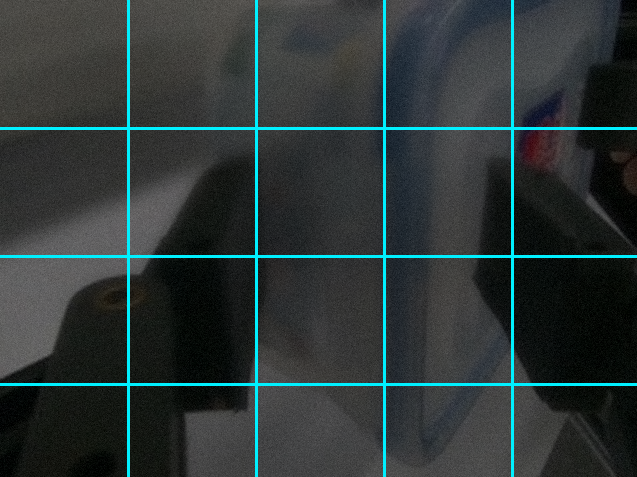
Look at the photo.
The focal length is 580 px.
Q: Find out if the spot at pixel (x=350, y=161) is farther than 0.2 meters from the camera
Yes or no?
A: no
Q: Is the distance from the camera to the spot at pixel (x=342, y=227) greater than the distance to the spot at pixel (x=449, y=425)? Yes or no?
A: no
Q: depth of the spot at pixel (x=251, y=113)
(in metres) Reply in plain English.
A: 0.128 meters, roughly.
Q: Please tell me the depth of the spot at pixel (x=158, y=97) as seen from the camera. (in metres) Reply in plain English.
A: 0.309 meters.
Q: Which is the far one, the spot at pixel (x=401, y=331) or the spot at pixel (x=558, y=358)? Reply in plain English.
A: That would be the spot at pixel (x=401, y=331).
